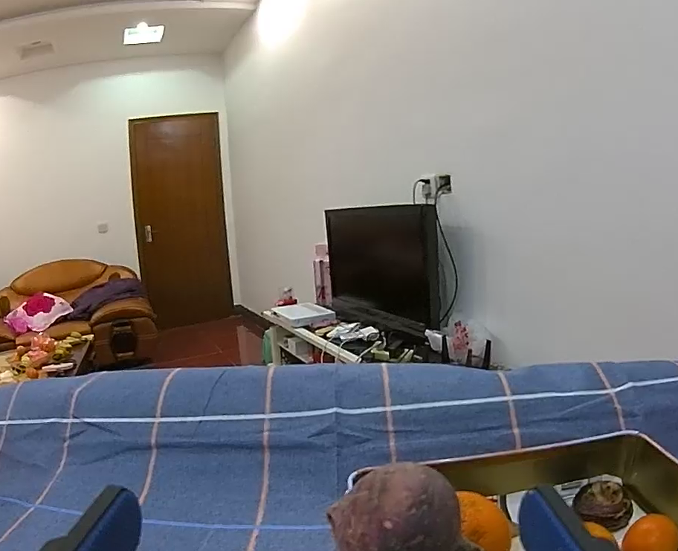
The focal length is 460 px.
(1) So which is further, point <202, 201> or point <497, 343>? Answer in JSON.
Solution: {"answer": "point <202, 201>"}
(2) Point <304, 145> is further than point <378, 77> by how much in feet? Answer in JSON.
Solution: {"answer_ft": 2.6}
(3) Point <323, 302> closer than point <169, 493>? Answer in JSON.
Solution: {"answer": false}
